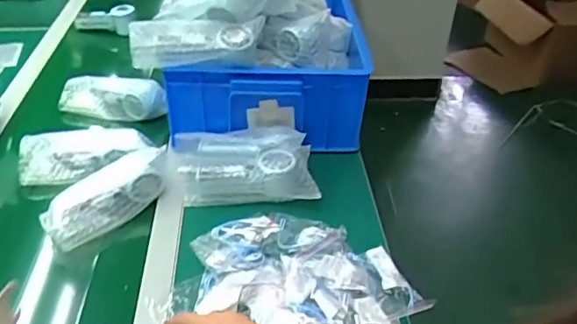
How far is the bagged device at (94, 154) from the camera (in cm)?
87.9
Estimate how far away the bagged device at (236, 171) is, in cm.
87.2
